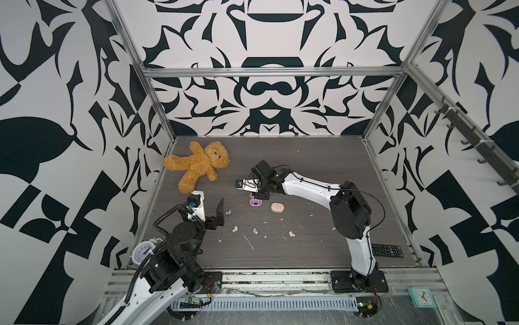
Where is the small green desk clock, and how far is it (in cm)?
(421, 297), 71.0 cm
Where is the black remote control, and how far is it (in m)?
(382, 250), 0.821 m
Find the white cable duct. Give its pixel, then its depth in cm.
(218, 302), 71.7 cm
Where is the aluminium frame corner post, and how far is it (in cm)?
(380, 113), 112.8 cm
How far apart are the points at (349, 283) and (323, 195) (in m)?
0.437
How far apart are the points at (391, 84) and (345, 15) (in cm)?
43.1
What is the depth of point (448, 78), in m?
0.745
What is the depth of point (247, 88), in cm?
104.7
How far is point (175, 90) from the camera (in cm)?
104.2
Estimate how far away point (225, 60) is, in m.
0.928
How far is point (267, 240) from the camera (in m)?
0.862
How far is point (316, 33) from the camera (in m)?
0.839
